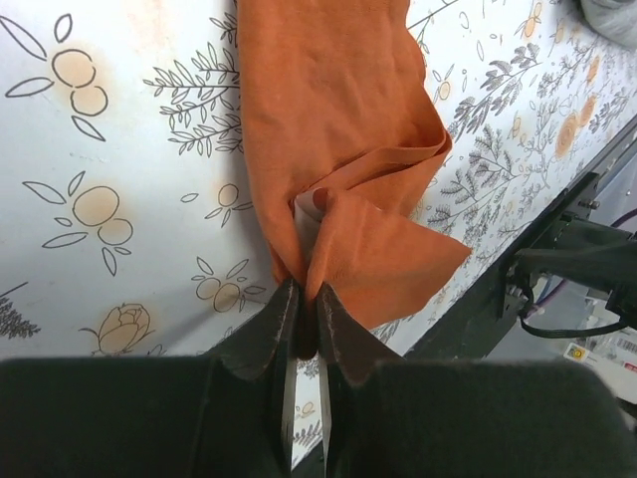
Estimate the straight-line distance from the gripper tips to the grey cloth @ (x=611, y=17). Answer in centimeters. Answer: 27.9 centimeters.
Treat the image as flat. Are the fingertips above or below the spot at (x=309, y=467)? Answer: Above.
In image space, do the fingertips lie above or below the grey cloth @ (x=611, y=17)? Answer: Below.
